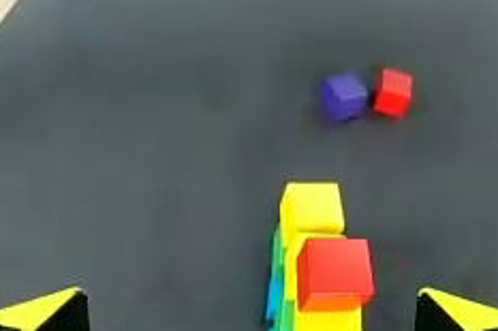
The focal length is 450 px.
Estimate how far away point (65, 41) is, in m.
0.436
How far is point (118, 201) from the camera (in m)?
0.334
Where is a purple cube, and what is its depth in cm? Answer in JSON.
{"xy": [343, 90], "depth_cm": 39.8}
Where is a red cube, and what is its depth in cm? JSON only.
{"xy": [332, 261], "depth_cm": 20.4}
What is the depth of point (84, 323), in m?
0.096
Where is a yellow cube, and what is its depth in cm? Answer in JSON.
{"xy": [319, 329], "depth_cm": 21.3}
